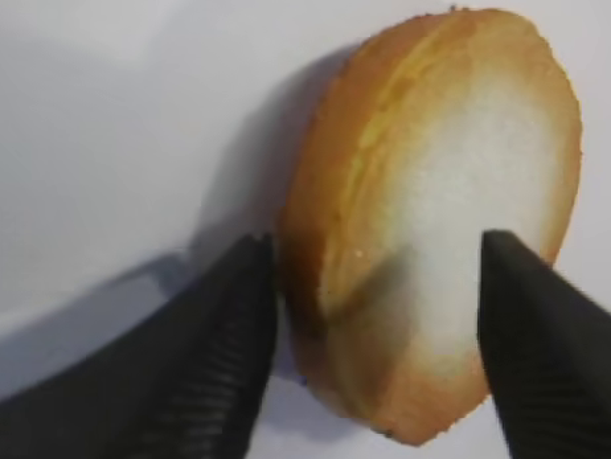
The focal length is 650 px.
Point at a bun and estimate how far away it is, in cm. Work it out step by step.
Location: (437, 200)
Endpoints: (327, 402), (519, 15)
Size in the image = √((519 − 327)² + (402 − 15)²) = 432 px
Actual size ≈ 8.5 cm
Distance = focal length × actual size / size in the image = 650 × 8.5 / 432 = 12.8 cm
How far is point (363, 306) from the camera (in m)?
0.117
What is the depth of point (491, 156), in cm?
13.3
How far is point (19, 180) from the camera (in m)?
0.108
